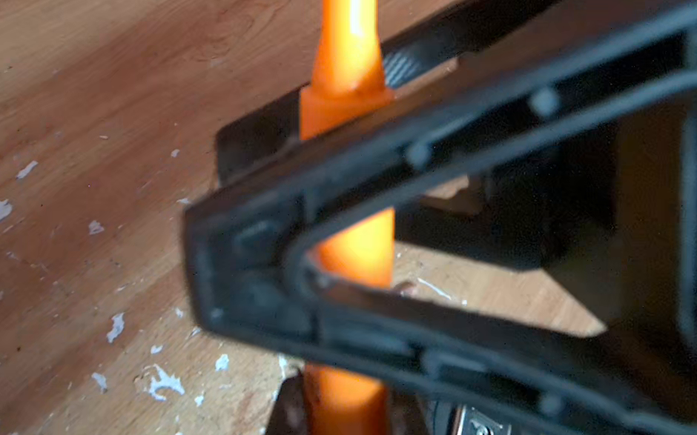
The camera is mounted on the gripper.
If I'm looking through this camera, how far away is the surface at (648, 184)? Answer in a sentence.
The surface at (648, 184) sits 6.8 centimeters from the camera.
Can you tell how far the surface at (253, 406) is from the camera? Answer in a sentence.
Relative to the camera, the surface at (253, 406) sits at a depth of 24.4 centimeters.
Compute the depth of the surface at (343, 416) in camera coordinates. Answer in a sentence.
From the viewpoint of this photo, the surface at (343, 416) is 8.7 centimeters away.
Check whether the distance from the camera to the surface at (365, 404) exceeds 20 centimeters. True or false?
false
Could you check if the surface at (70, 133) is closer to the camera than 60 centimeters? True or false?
true
